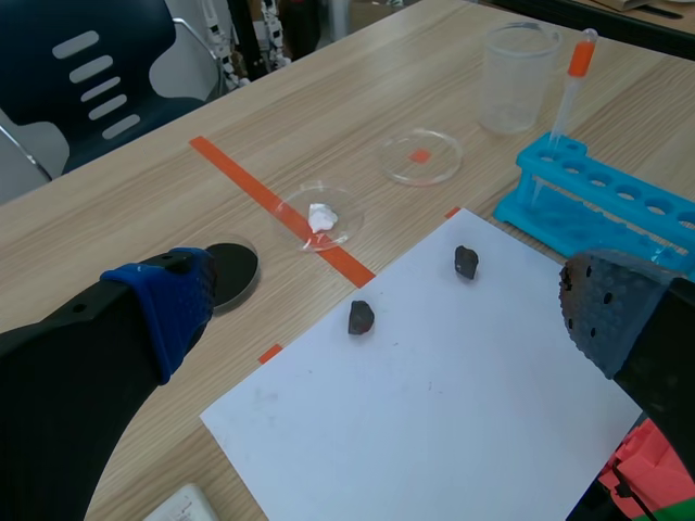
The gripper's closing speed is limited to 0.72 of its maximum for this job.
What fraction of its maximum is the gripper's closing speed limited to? 0.72 of its maximum
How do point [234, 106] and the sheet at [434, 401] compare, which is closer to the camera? sheet at [434, 401]
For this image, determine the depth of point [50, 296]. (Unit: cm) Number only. 39.2
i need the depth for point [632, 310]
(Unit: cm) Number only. 8.4
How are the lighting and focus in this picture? The lighting is fairly even and the tabletop items are clear enough to make out, though the image is a little soft.
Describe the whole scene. A wooden-topped table is set out with a white sheet of paper, clear dishes, a plastic cup and a blue rack. Strips of orange tape mark the table, and a dark chair stands behind it. Two dark gripper fingers reach in from the left and right sides.
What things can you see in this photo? There is a white sheet of paper, two small dark lumps, clear round dishes, a clear plastic cup, a blue rack holding a dropper with an orange top, a round dark disc, a dark chair and two gripper fingers.
